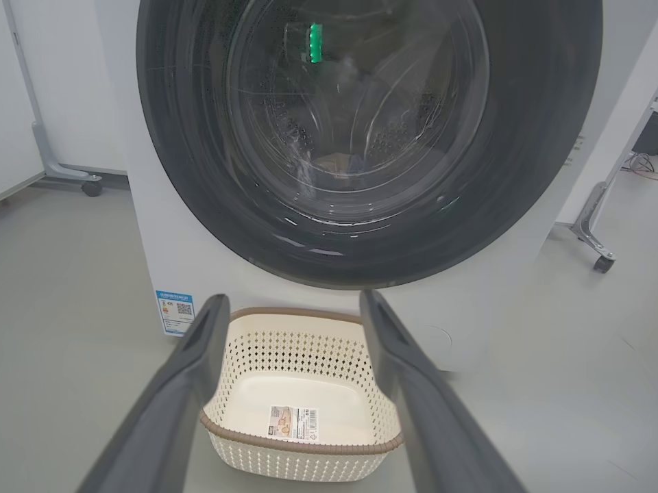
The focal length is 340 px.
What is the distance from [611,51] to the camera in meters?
0.347

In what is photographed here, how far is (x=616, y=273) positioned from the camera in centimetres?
106.2

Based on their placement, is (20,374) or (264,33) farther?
(20,374)

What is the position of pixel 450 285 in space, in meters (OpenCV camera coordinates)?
(0.177, 0.058, 0.516)

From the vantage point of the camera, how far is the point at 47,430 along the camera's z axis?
44.4cm

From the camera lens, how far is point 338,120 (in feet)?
1.414

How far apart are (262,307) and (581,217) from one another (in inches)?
43.87

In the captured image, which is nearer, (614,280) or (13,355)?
(13,355)

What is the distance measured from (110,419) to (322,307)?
1.209 feet

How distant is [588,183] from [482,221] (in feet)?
3.064

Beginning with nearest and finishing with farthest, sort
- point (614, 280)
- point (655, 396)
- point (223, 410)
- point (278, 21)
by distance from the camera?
point (278, 21) → point (223, 410) → point (655, 396) → point (614, 280)

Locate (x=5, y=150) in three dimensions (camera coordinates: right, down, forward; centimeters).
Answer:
(-85.2, -25.5, 76.8)

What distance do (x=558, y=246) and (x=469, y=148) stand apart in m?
0.946

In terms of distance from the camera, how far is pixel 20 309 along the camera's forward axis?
609 mm

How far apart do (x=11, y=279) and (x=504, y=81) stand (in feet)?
3.215

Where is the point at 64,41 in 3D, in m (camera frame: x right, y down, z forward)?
(-0.644, -0.507, 0.723)

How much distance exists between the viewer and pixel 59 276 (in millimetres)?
701

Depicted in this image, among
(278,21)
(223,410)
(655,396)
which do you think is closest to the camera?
(278,21)

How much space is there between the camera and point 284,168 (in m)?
0.453

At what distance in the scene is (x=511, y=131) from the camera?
37.4 centimetres

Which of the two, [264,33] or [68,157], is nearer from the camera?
[264,33]

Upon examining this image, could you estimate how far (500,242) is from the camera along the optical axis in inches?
18.65

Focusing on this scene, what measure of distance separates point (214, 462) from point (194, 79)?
500 mm
